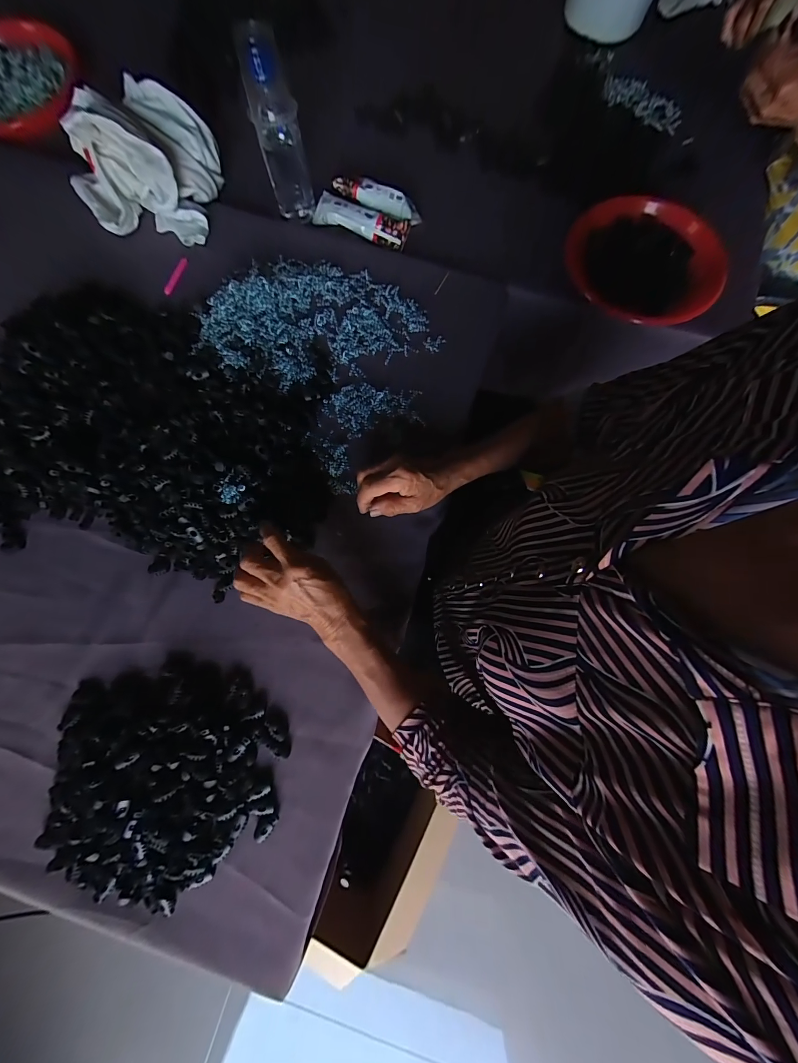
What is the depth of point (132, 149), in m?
0.456
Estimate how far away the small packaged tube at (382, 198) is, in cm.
54.5
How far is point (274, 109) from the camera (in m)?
0.453
